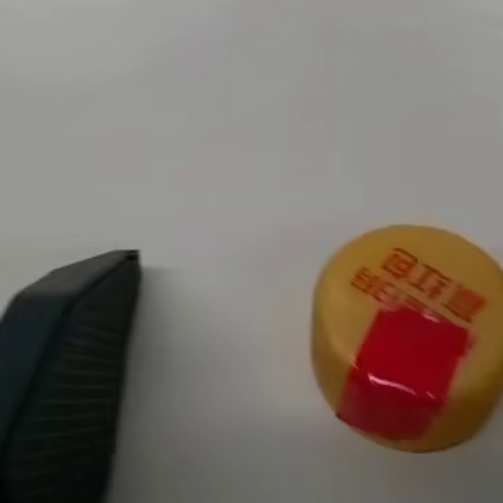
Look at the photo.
<question>How wide is the red label at pixel (411,353), so I know how far to open the claw, in millimeters?</question>
<answer>12</answer>
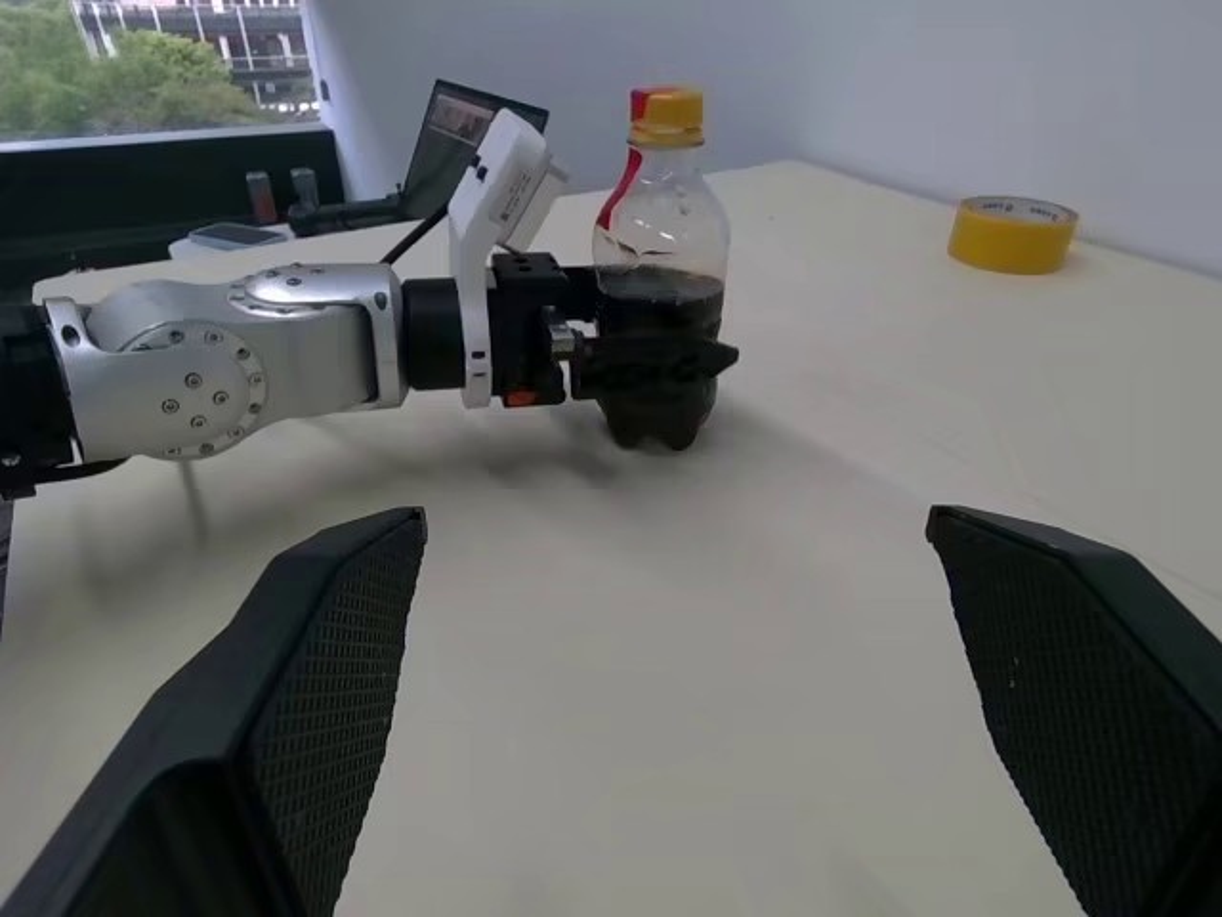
<question>How wide is the yellow-orange cap, so I know how far to open the claw, in millimeters?</question>
<answer>28</answer>
